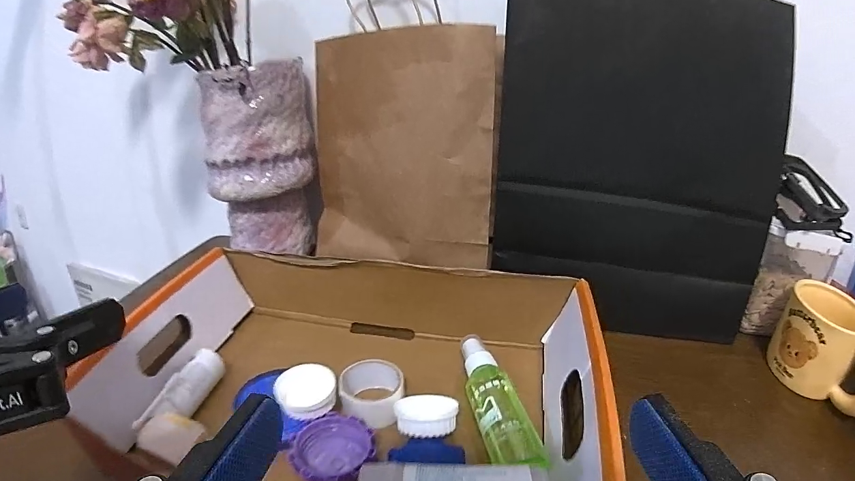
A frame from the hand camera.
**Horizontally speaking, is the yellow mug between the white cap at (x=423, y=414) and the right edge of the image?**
yes

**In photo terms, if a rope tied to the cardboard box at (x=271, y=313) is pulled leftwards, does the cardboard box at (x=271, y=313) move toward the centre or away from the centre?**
away from the centre

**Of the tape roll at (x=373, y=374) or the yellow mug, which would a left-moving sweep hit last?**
the tape roll

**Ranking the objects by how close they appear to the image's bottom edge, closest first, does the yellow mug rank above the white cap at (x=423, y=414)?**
no

